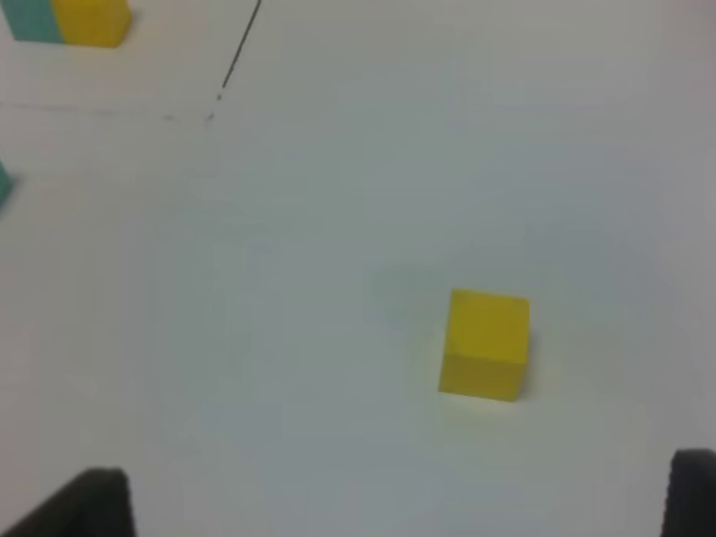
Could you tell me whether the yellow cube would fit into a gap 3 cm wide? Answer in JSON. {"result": false}
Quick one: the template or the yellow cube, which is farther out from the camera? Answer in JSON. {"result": "template"}
